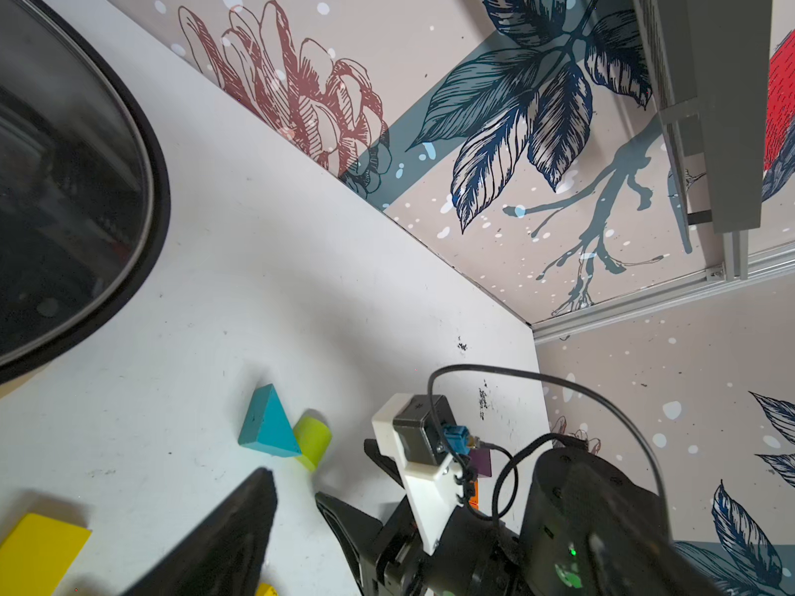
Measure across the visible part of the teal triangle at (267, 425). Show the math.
Real size ≈ 3.7 cm
Edges: (239, 437), (286, 418)
Size in the image = √((286 - 239)² + (437 - 418)²) = 51 px
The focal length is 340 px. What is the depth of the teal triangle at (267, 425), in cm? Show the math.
Depth = focal length · real size / size in the image = 340 · 3.7 / 51 = 24.7 cm
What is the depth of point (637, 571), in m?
0.066
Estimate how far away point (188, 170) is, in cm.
29.6
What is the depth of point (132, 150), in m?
0.155
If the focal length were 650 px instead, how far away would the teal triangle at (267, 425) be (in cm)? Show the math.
Depth = focal length · real size / size in the image = 650 · 3.7 / 51 = 47.2 cm
